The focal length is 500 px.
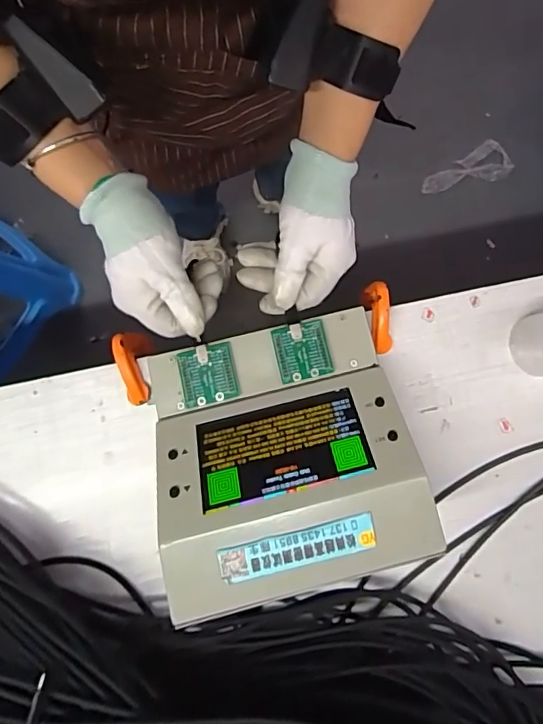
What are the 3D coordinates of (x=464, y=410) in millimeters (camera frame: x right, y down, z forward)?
(153, 34, 404)

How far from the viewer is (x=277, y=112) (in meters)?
0.481

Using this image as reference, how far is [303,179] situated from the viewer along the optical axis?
0.333 meters

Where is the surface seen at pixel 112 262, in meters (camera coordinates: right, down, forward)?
(-0.111, -0.072, 0.348)

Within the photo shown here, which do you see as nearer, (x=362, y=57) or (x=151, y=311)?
(x=362, y=57)

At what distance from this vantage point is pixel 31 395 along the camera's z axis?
41.0 centimetres

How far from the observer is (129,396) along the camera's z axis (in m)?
0.402

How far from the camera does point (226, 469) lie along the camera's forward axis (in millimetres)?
351

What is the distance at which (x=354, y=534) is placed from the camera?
1.066ft

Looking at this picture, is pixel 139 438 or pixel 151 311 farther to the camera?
pixel 139 438

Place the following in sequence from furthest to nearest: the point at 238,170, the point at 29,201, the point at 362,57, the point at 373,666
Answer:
the point at 29,201 > the point at 238,170 > the point at 373,666 > the point at 362,57

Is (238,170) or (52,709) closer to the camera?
(52,709)

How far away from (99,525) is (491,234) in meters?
1.315

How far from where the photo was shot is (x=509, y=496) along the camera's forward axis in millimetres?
407

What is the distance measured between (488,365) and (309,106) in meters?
0.247

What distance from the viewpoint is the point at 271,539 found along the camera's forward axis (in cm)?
32.7

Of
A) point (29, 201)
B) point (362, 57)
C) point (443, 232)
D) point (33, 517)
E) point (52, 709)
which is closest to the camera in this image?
point (362, 57)

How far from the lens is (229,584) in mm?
325

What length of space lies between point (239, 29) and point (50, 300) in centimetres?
81.1

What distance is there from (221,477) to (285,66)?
26.7cm

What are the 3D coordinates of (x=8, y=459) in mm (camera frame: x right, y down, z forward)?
(-203, 70, 416)

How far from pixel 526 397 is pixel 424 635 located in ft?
0.613

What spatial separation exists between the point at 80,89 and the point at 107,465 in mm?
272
